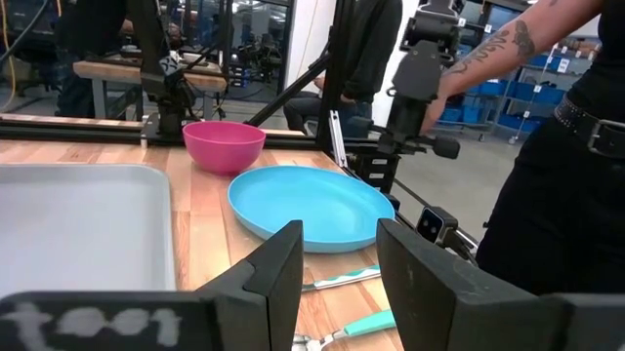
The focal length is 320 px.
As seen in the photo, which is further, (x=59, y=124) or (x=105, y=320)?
(x=59, y=124)

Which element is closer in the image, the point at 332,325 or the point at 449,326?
the point at 449,326

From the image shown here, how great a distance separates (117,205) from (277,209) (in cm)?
22.4

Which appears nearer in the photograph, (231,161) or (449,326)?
(449,326)

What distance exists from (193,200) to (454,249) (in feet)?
1.301

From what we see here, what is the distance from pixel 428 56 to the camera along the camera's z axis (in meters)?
0.460

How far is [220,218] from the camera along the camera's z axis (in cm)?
44.9

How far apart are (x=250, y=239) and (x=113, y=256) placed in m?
0.155

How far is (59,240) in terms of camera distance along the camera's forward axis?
0.354 meters

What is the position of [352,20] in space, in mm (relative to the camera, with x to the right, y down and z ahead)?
(88, -374, 747)

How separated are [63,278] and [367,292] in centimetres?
31.5

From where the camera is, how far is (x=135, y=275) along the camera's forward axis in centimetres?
32.7

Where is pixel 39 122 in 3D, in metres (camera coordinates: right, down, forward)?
(-0.602, -0.123, 0.683)

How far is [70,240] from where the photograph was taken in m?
0.357

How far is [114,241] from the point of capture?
1.205 ft

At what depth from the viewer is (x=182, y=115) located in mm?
678

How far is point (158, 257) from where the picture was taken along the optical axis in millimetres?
353
